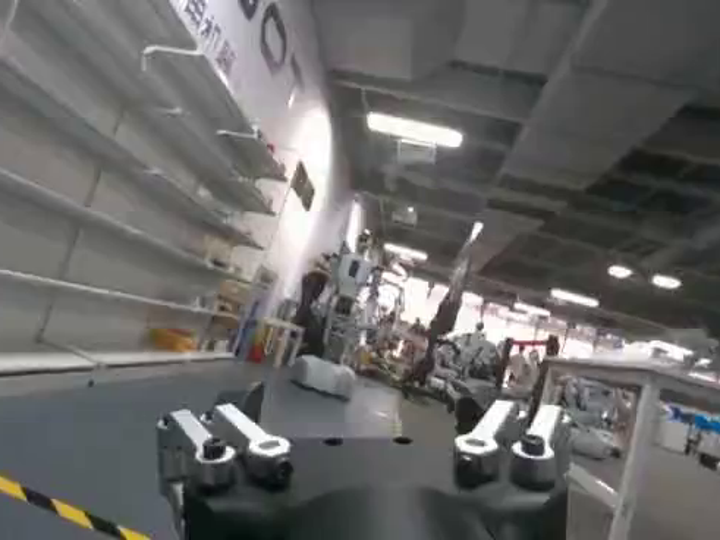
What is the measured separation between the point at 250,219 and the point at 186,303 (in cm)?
119.1

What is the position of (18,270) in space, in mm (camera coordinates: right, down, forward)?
(-1406, 3, 1913)

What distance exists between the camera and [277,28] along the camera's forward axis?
4168 mm

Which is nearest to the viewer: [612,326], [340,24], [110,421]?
[110,421]

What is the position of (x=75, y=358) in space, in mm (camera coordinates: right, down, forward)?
(-1342, 417, 2203)

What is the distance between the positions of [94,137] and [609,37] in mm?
3360

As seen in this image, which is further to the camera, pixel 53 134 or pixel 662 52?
pixel 662 52

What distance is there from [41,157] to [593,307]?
26.219 feet

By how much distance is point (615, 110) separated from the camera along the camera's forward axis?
426.3cm

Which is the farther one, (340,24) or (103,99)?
(340,24)

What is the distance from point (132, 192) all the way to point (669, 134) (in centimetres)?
479.5

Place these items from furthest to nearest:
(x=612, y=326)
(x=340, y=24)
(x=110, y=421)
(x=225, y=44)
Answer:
(x=612, y=326) > (x=340, y=24) > (x=225, y=44) > (x=110, y=421)

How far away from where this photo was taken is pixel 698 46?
3278 mm

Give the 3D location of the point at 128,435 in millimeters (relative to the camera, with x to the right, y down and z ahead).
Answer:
(-848, 602, 1713)

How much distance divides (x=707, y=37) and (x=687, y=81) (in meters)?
0.478

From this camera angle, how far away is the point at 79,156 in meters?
2.120

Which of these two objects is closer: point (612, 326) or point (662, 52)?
point (662, 52)

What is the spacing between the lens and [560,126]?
484.0 centimetres

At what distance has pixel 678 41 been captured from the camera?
10.788 feet

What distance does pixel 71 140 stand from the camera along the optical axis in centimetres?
203.9

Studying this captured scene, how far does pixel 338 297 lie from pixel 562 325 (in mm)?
4630

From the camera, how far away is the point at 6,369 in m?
1.716

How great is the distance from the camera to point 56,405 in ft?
5.835
